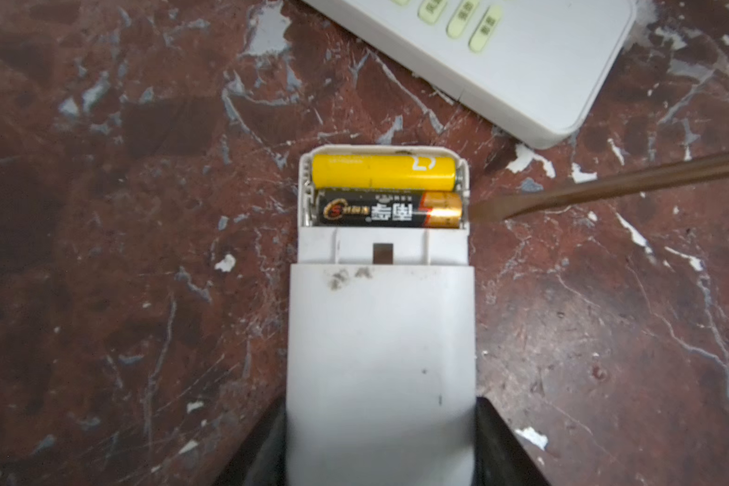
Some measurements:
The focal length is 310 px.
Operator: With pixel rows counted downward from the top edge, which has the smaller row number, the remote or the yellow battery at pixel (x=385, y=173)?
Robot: the yellow battery
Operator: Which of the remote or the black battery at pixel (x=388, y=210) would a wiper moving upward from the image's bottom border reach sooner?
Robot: the remote
